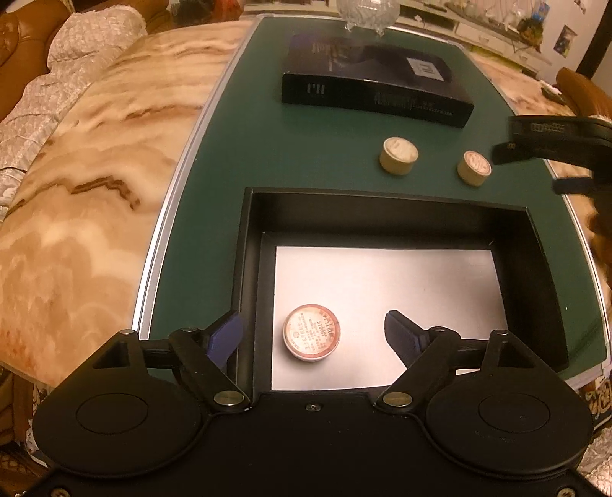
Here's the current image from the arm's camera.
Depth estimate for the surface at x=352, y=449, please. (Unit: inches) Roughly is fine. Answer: Around 2 inches
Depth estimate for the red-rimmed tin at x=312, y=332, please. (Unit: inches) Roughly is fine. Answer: Around 8 inches
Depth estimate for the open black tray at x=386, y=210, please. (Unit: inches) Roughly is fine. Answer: Around 9 inches
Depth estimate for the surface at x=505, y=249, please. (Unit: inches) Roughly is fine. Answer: Around 10 inches
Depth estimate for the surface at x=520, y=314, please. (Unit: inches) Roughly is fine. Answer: Around 9 inches
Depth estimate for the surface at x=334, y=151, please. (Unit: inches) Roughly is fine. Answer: Around 12 inches
